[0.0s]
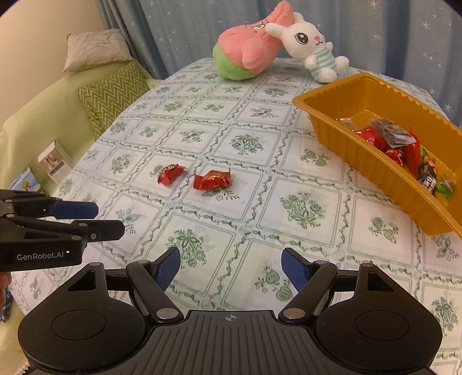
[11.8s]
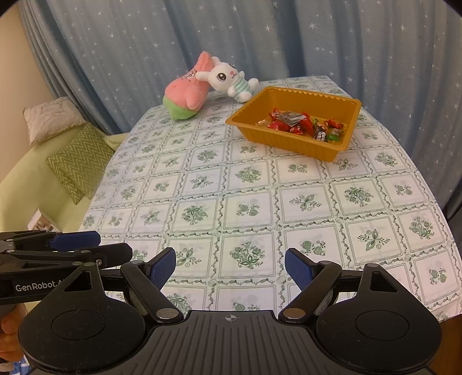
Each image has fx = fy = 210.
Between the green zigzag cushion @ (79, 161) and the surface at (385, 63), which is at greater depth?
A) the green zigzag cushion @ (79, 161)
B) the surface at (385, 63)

A

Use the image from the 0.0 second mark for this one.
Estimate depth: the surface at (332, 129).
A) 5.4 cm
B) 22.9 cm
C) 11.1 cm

B

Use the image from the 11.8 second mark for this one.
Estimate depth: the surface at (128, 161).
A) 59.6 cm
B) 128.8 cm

A

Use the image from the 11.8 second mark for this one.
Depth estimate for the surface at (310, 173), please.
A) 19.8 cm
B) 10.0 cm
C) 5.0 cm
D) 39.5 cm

D

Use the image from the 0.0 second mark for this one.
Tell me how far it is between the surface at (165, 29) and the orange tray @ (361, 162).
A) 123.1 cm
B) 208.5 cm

A

